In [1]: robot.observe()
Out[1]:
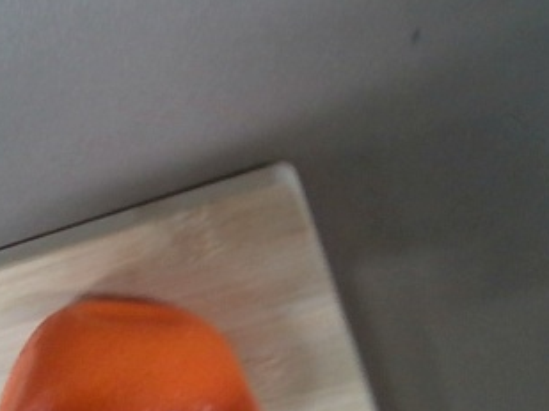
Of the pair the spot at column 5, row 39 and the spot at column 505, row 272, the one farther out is the spot at column 505, row 272.
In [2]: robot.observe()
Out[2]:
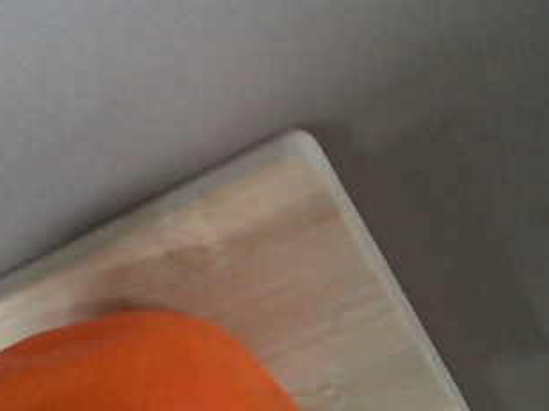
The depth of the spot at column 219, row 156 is 6 inches.
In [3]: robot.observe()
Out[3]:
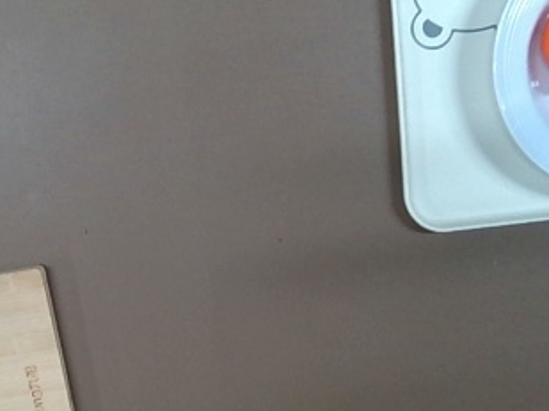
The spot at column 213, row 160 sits 23 inches from the camera.
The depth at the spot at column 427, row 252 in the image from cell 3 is 24 inches.
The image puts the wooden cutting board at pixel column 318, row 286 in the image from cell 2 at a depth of 6 inches.
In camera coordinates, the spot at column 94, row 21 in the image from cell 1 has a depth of 7 inches.
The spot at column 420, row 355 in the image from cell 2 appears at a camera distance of 6 inches.
